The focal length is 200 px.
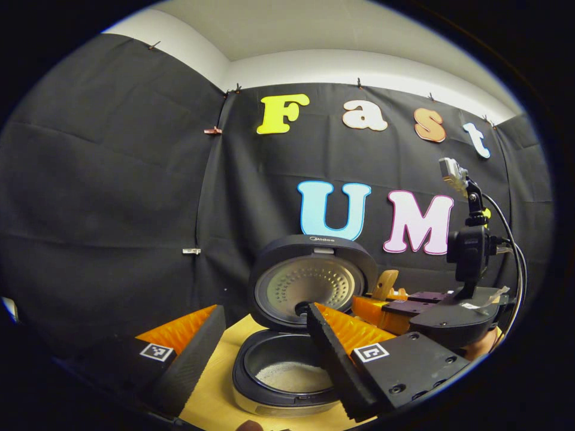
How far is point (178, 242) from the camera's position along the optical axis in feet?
2.571

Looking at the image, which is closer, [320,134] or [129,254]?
[129,254]

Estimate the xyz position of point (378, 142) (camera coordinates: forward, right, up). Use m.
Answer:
(0.836, 0.472, 0.417)

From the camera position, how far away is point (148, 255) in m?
0.630

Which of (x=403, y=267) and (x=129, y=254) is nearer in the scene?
(x=129, y=254)

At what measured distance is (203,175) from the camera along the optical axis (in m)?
0.914

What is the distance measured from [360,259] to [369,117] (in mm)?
950

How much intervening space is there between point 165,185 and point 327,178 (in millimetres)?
742

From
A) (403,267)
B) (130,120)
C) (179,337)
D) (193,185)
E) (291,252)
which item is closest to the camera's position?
(179,337)

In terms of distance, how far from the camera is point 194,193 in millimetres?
868

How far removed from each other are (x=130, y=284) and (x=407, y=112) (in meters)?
1.679

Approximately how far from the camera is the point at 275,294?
34.1 cm

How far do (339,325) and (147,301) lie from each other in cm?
87.3

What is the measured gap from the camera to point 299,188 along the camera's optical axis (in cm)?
89.4

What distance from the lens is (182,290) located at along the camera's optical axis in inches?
31.20

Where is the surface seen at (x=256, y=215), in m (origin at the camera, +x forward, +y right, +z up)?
(0.907, -0.150, 0.002)

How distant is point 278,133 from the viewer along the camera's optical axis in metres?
0.933

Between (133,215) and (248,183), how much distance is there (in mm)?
568

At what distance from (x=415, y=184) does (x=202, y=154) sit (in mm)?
1092

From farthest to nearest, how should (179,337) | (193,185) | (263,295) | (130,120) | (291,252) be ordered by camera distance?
(193,185) > (130,120) > (263,295) > (291,252) > (179,337)

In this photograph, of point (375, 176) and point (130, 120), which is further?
point (375, 176)

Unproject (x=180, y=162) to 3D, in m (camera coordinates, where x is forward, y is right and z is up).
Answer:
(0.766, -0.495, 0.288)

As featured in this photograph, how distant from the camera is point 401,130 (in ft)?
2.625
